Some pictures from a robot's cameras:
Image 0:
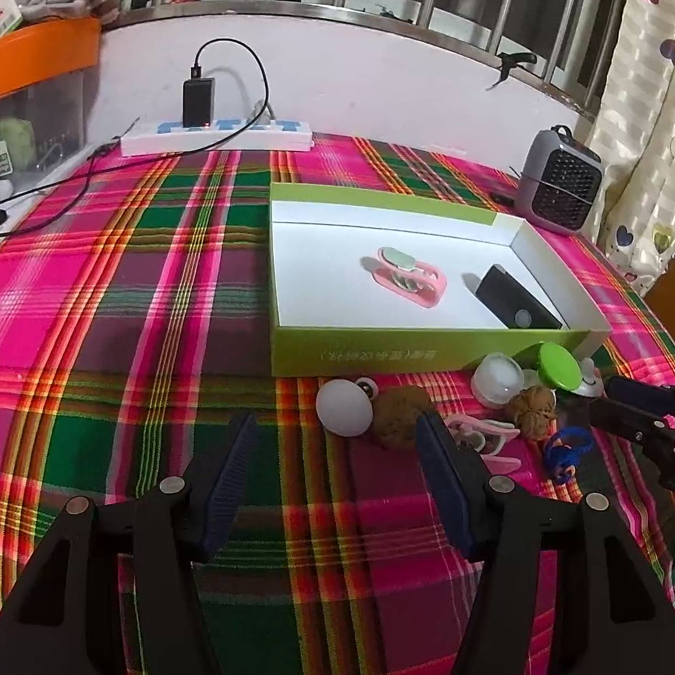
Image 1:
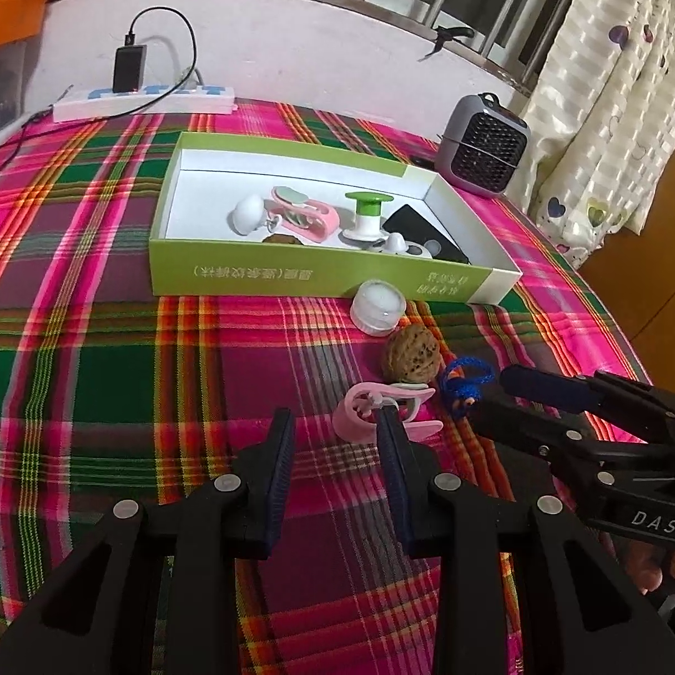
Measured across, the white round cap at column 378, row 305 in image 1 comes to 2.7 centimetres.
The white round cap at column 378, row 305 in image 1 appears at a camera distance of 17.5 centimetres.
